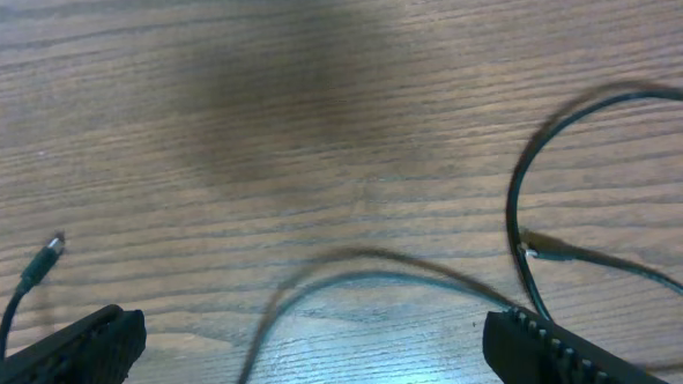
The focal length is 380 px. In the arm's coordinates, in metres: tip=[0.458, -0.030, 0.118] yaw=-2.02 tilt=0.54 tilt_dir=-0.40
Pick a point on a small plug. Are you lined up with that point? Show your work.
Small plug: at (546, 248)
Spot straight below the gripper: (319, 272)
Offset right in the image ~ 0.130 m
Offset up in the image ~ 0.015 m
Image right, in the arm's axes = (cos(yaw), sin(yaw)) = (cos(-2.02), sin(-2.02)) = (-0.434, -0.901)
Image up, in the arm's axes = (-sin(yaw), cos(yaw)) = (0.901, -0.434)
Move = offset right * image right + offset up * image up = 0.130 * (-0.434, -0.901) + 0.015 * (0.901, -0.434) = (-0.043, -0.124) m
Goal = tip + move = (0.458, -0.030) + (-0.043, -0.124) = (0.415, -0.154) m
Distance to move = sqrt((-0.043)**2 + (-0.124)**2) = 0.131 m
Lined up (within 0.02 m)? 0.131 >= 0.02, so no
